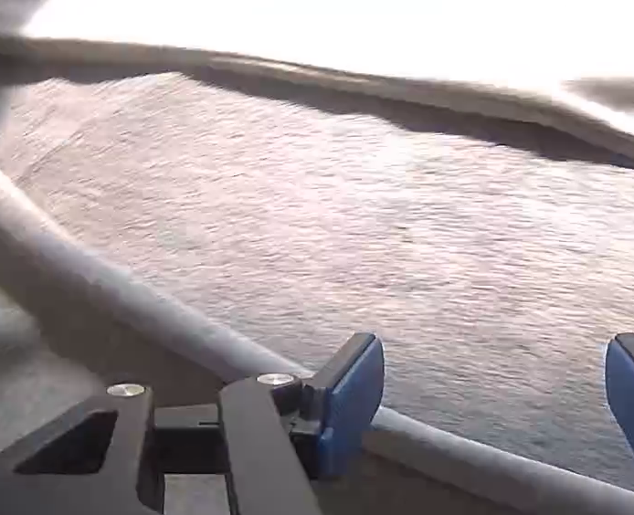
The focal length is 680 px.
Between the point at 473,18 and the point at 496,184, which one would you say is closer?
the point at 496,184

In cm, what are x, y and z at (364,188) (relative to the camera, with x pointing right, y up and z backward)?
(2.1, 3.0, -29.7)

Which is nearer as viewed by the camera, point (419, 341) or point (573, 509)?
point (573, 509)

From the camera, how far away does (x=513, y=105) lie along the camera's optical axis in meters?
0.314

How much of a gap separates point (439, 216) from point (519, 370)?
0.270 ft

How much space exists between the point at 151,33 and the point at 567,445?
350 mm

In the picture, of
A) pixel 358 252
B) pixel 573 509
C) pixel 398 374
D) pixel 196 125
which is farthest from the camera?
pixel 196 125

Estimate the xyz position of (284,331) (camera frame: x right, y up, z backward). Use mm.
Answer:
(-12, -27, -247)

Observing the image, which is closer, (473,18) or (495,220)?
(495,220)

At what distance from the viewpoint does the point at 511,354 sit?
22.7 cm

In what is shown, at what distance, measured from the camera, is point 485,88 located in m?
0.325

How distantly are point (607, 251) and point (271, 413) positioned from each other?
20.3 cm

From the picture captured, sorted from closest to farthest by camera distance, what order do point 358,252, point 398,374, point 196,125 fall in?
1. point 398,374
2. point 358,252
3. point 196,125

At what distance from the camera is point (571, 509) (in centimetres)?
18.0

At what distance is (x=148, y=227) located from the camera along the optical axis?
295 mm

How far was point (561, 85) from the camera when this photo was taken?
32.6cm

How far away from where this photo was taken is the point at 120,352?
0.245 metres

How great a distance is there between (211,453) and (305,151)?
0.781 ft

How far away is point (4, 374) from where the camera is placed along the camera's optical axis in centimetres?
24.4

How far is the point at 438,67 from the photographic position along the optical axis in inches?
13.79

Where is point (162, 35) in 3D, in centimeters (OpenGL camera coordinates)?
(-10.4, 13.7, -41.0)

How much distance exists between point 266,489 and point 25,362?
0.668 ft
